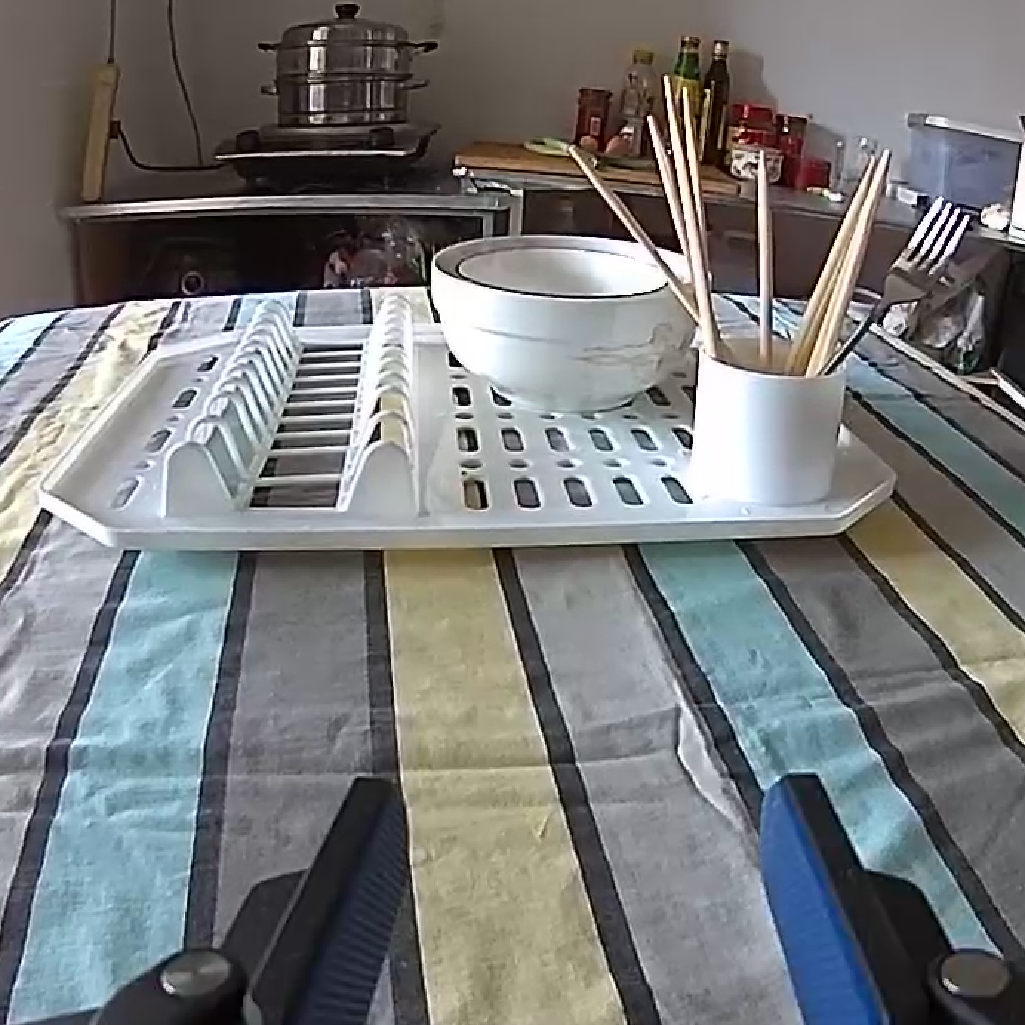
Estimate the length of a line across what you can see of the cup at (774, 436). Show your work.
True size ≈ 6.5 cm
Edges: (693, 426), (837, 445)
Size in the image = √((837 - 693)² + (445 - 426)²) = 145 px
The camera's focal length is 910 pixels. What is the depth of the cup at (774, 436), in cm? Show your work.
Distance = focal length × true size / size in the image = 910 × 6.5 / 145 = 40.8 cm
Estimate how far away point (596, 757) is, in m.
0.267
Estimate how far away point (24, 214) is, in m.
1.119
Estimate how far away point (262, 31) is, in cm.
151.6
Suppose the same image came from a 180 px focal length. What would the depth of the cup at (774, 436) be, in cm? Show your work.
Distance = focal length × true size / size in the image = 180 × 6.5 / 145 = 8.1 cm
